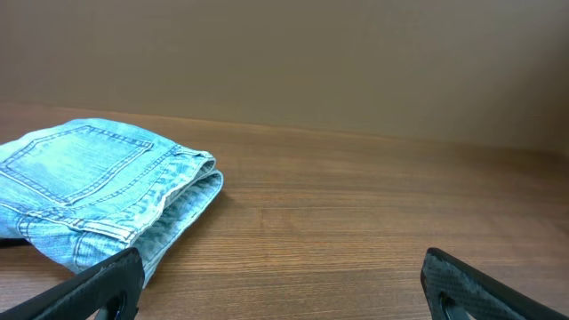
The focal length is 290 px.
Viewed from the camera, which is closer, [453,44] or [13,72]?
[13,72]

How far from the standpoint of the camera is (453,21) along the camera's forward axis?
574 mm

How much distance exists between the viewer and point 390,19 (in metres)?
0.552

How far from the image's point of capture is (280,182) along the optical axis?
44.9 centimetres

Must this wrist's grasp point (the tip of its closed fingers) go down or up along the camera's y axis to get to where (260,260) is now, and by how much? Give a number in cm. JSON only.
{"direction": "down", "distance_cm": 7.4}

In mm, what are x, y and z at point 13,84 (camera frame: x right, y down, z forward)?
(-482, -135, 507)

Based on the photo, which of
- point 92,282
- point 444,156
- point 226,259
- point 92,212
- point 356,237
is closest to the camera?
point 92,282

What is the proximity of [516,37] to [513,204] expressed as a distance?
365 millimetres

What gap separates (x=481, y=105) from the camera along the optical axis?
0.696 m

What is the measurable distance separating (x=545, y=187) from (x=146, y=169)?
780 mm

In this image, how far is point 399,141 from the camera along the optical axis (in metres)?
0.685

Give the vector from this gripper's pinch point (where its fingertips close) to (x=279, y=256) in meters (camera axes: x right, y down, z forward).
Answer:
(-0.006, 0.074, 0.228)

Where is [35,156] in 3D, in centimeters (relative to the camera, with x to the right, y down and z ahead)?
(-29.6, -0.6, 33.8)

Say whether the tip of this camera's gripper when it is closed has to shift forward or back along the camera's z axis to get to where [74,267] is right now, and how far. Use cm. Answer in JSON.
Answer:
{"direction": "forward", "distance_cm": 13.0}

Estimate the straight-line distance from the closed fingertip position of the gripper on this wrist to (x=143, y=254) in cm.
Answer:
21.0

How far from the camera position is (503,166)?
2.211 feet

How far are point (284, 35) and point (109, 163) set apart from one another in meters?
0.371

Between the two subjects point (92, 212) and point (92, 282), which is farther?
point (92, 212)

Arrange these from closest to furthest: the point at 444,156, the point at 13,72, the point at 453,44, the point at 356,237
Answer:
the point at 356,237, the point at 13,72, the point at 453,44, the point at 444,156

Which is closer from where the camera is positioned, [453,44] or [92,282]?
[92,282]

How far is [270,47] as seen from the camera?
1.787ft

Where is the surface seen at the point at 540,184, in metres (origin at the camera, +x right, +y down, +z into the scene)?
(0.555, 0.052, 0.622)

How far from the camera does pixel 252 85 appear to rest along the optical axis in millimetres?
579

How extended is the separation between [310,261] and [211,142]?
0.292 meters

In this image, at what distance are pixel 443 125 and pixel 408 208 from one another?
36.3 centimetres

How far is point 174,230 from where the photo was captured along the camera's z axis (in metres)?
0.296

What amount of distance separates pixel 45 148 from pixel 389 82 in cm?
60.8
